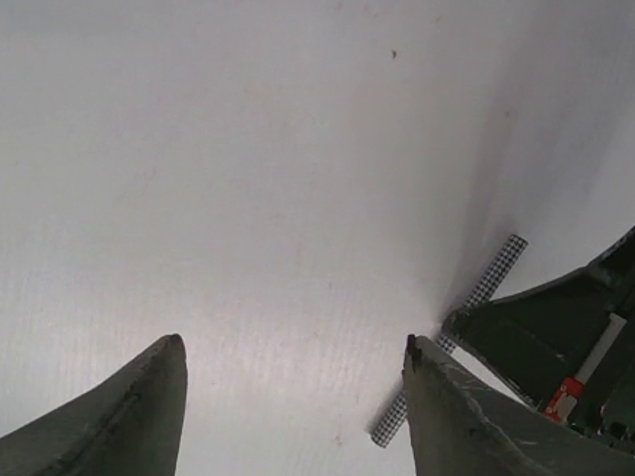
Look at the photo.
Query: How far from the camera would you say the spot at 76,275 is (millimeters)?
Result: Looks like 252 millimeters.
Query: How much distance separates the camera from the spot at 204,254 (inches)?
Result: Its depth is about 10.6 inches.
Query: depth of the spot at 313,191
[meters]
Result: Its depth is about 0.279 meters.
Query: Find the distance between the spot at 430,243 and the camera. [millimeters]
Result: It's about 307 millimeters away.
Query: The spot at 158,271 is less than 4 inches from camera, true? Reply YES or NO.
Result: NO
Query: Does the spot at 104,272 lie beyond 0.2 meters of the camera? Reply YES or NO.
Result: YES
